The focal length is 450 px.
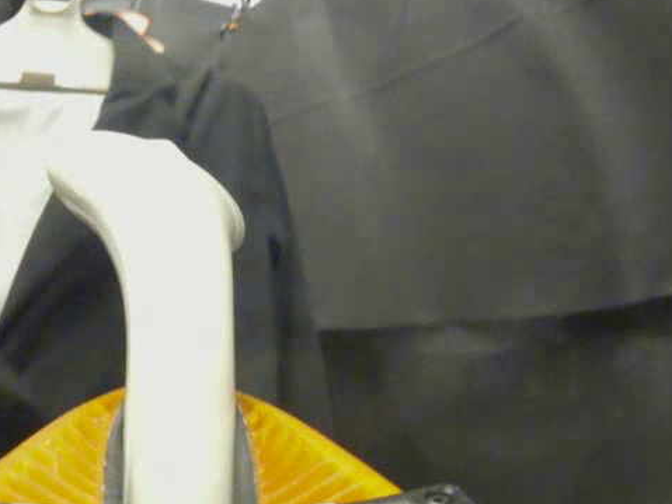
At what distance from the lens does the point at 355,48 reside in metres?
0.65

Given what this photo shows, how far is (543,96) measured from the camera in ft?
1.52

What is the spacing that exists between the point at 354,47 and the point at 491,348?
0.54 m

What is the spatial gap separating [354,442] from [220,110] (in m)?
0.57

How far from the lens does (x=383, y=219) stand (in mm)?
624

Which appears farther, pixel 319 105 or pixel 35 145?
pixel 319 105

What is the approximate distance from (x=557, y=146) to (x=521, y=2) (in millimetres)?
219

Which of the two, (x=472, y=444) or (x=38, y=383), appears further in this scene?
(x=472, y=444)

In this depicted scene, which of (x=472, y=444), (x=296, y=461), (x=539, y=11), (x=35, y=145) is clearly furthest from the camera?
(x=472, y=444)

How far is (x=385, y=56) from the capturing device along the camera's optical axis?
61.8 cm

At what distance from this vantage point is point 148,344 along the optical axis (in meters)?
0.11

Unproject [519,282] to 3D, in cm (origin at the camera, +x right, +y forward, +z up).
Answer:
(21.9, 49.5, -4.4)

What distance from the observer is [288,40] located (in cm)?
75.9

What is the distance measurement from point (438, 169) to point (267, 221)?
1.063 feet

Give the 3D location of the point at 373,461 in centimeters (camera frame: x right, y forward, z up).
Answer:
(8.3, 61.6, -35.8)

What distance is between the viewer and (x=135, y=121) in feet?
0.85

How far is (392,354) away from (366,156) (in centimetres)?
31.9

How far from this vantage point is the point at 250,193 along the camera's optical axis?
318mm

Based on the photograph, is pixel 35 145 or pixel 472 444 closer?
pixel 35 145

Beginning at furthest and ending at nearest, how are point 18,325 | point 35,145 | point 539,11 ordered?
point 539,11 → point 35,145 → point 18,325

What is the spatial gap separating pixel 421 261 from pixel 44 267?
46.4 centimetres

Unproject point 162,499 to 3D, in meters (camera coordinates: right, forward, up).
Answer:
(-0.034, 0.085, -0.068)

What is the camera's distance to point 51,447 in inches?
3.37
